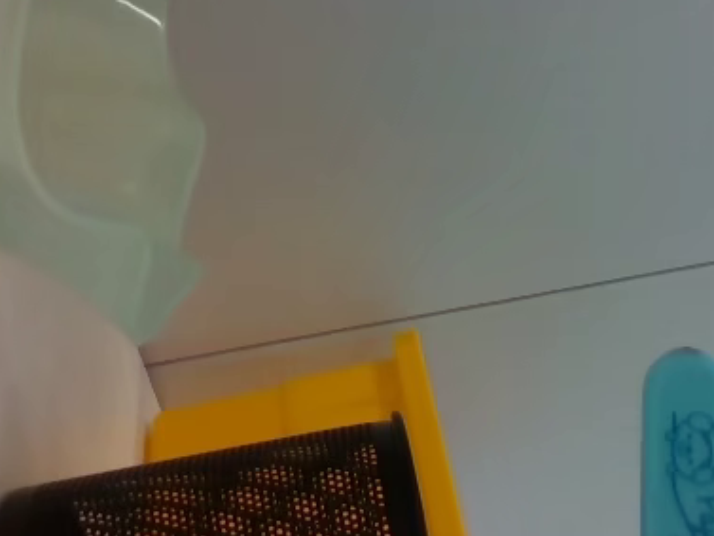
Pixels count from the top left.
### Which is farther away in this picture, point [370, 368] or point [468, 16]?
point [370, 368]

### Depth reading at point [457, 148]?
467 millimetres

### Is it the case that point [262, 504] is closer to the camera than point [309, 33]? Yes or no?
yes

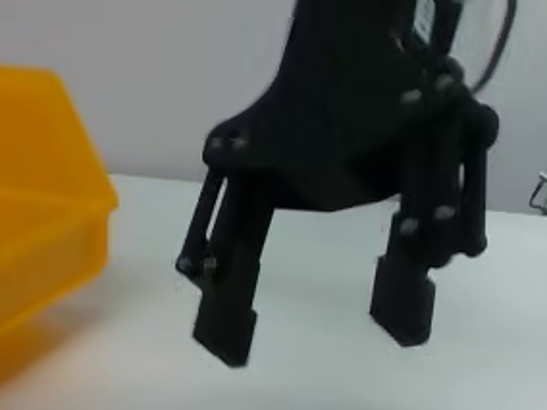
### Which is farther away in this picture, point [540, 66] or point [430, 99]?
point [540, 66]

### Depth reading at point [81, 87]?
894 millimetres

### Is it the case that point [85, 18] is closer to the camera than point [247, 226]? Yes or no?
no

